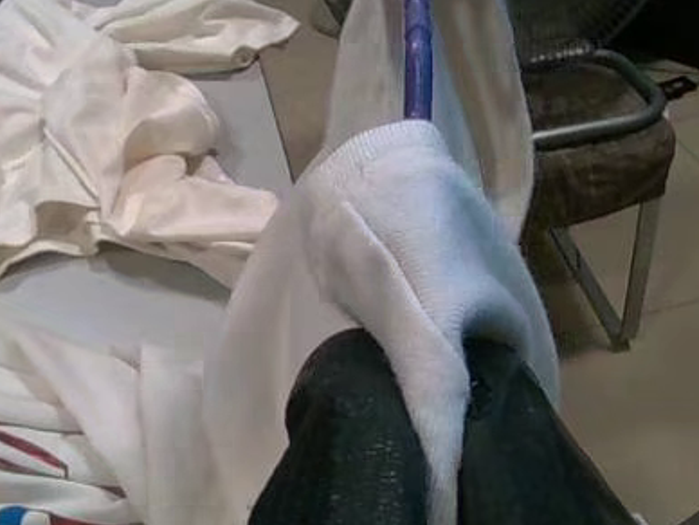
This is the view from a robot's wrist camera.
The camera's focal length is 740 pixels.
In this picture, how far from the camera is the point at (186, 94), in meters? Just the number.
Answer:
0.533
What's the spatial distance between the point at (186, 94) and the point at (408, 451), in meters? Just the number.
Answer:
0.506
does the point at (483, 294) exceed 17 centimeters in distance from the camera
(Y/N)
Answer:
N.
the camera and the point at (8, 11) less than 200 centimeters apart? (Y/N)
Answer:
Y.
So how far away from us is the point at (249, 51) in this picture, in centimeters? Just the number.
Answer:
60.3
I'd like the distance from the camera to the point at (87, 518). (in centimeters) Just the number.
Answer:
28.1
